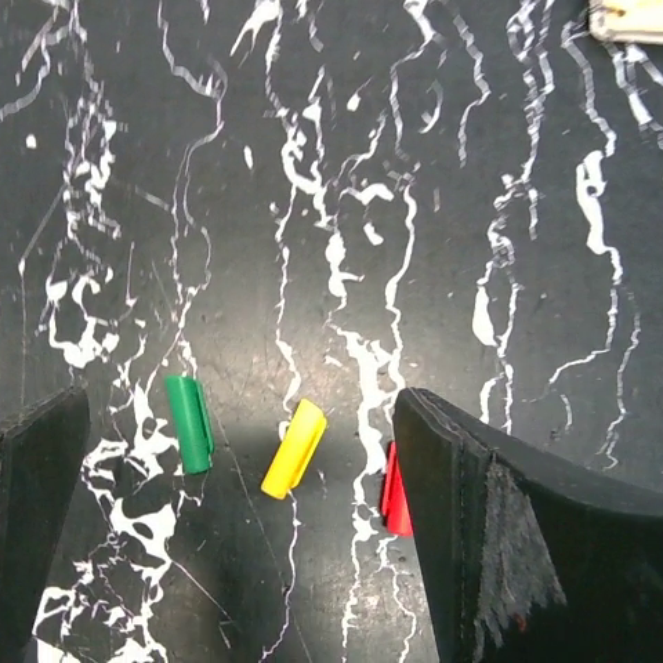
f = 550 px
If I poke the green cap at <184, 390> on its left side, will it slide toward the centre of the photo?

Yes

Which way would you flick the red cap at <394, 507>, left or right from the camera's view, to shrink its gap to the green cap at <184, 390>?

Left

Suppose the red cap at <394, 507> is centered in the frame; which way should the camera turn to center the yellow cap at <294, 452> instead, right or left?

Left

